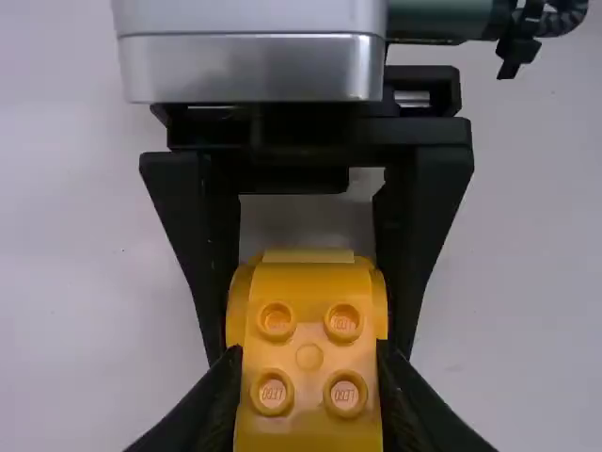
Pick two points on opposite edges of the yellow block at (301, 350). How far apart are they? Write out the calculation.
Physical size ~ 3.1 cm
Edge pixels: (244, 350), (374, 350)
Apparent size = 374 - 244 = 130 px
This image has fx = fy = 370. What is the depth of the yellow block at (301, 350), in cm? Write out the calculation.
Depth = focal length * physical size / apparent size = 370 * 3.1 / 130 = 8.8 cm
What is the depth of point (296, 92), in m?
0.077
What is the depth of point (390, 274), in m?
0.139
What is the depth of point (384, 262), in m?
0.152
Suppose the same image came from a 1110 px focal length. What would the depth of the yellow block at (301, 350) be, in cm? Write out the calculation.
Depth = focal length * physical size / apparent size = 1110 * 3.1 / 130 = 26.5 cm
